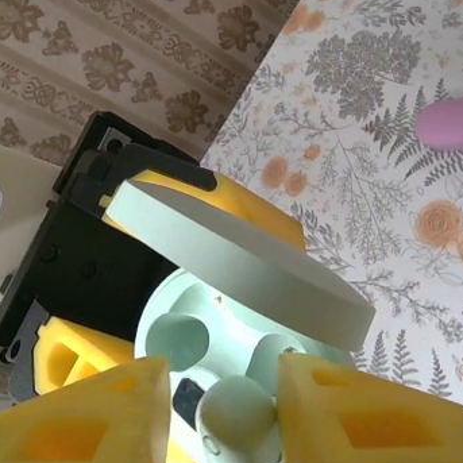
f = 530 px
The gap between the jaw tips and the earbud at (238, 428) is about 0.8 centimeters.
